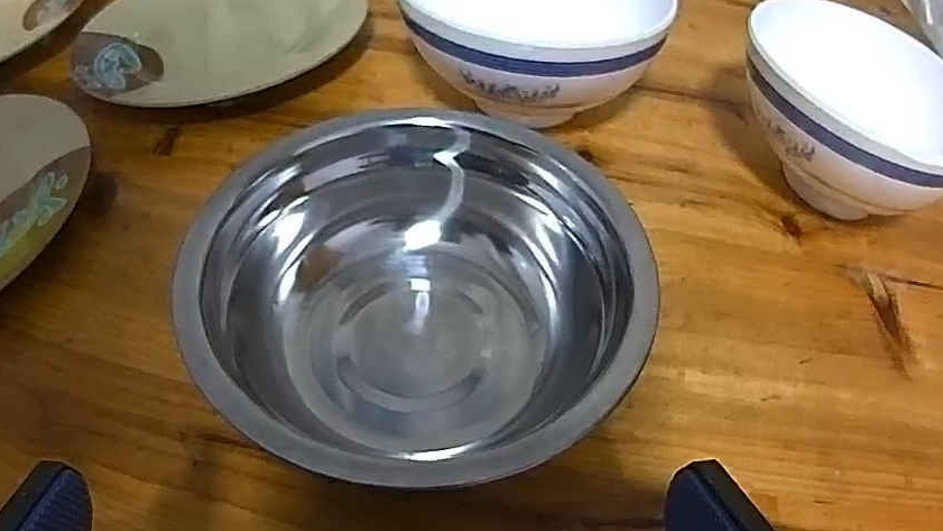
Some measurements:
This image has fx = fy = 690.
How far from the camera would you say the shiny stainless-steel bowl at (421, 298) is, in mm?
Approx. 218 millimetres
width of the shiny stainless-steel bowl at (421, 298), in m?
Approx. 0.126 metres
